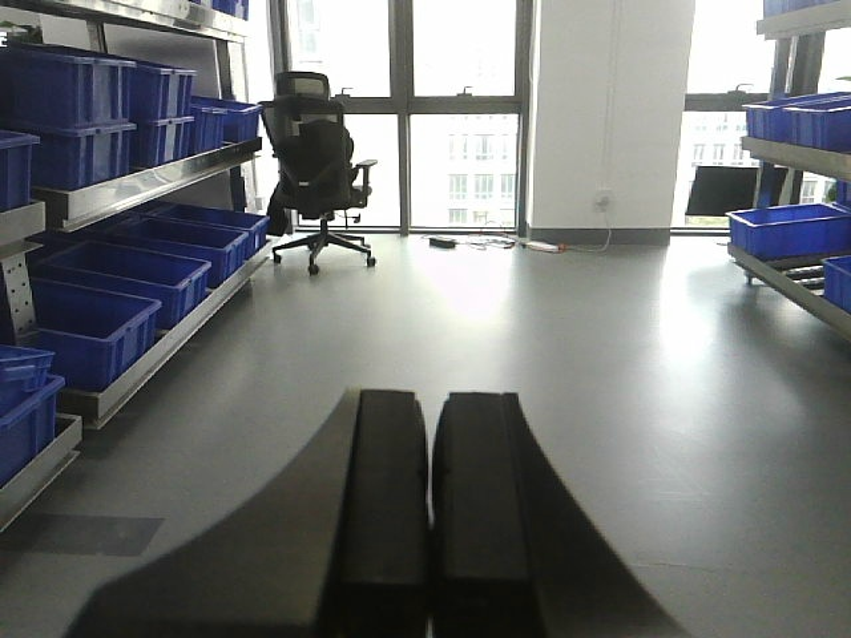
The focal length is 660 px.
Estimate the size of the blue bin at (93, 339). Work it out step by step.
True size ≈ 32.8 cm
Endpoints: (37, 329), (147, 349)
Size in pixels = sqrt((147 - 37)^2 + (349 - 329)^2) = 112 px
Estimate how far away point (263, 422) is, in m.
2.015
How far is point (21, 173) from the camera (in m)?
1.437
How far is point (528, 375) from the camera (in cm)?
230.2
